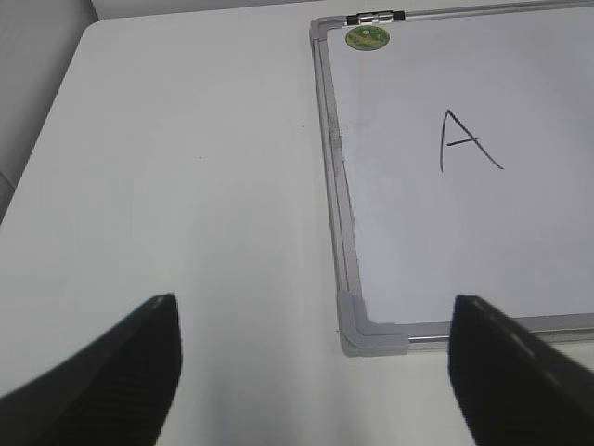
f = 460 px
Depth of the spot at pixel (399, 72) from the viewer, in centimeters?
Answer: About 54.1 centimeters
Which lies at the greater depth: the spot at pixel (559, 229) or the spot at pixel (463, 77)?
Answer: The spot at pixel (463, 77)
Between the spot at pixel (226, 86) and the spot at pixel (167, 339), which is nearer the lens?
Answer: The spot at pixel (167, 339)
